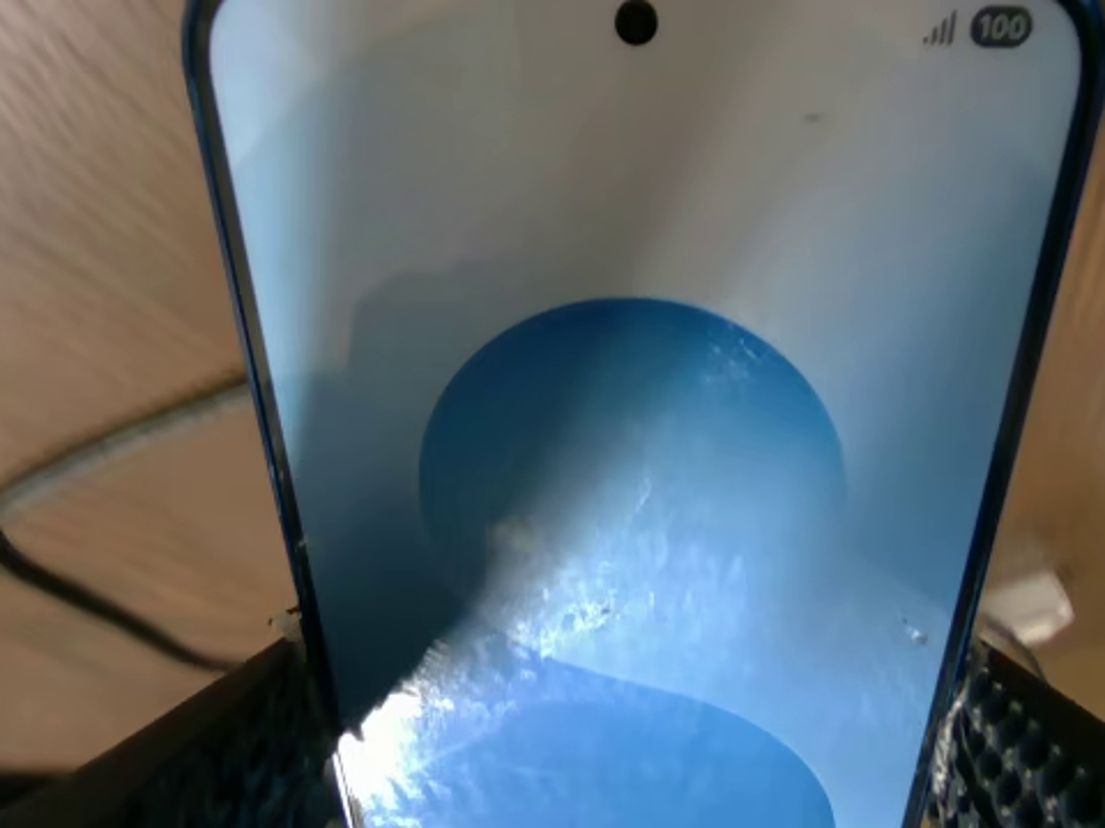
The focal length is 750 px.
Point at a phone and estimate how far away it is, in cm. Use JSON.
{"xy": [645, 238], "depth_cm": 6.4}
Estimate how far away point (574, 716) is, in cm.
8.7
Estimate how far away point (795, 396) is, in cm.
7.0
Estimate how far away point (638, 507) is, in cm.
7.5
